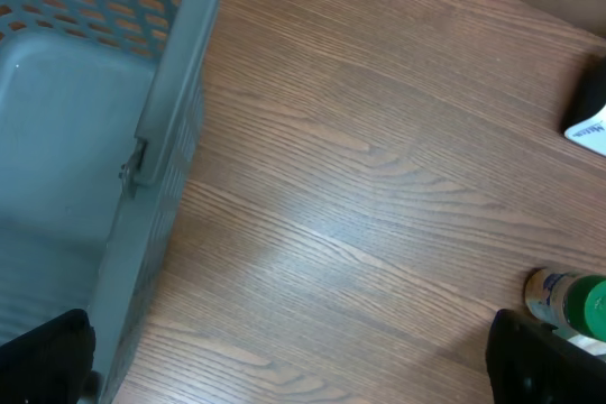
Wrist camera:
Input: Ignoring left-right and up-down, how far ahead of the fingers along the tool axis is the basket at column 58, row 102? Measure in cm. Use a full sentence.
Output: The along-axis distance from the fingertips to the basket works out to 34.3 centimetres.
Input: How far forward along the tool axis does the round lid sit relative to the gripper's fingertips? Measure in cm. Use a full sentence.
Output: The forward distance from the fingertips along the approach axis to the round lid is 21.6 centimetres.
Input: Relative to the TCP, is the basket off to the right? Return a boolean.
Output: false
Input: sideways offset the round lid vs gripper
Measure in cm. Use a full sentence.
Output: The left/right displacement of the round lid relative to the tool tip is 32.8 centimetres to the right.
